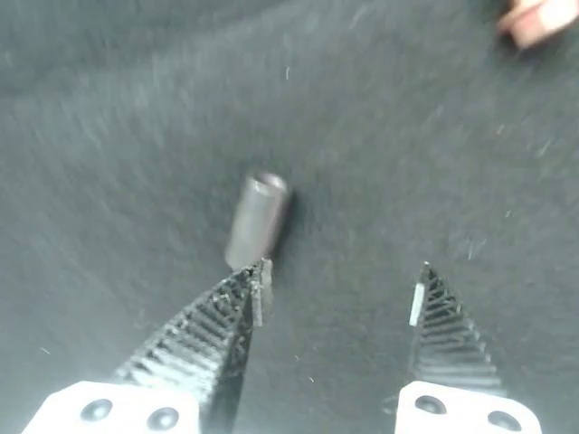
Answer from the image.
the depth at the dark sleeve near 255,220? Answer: It's about 18.7 centimetres away.
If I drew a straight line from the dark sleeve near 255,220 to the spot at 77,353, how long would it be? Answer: ~18.1 centimetres
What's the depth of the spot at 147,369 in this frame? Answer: About 8.7 centimetres.
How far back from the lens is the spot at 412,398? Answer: Depth: 7.8 centimetres.
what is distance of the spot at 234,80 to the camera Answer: It's about 17.3 centimetres away.
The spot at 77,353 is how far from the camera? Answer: That's 27.9 centimetres.
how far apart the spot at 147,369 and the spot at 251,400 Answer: Best guess: 15.5 centimetres.
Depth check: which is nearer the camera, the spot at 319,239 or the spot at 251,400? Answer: I'd say the spot at 319,239.
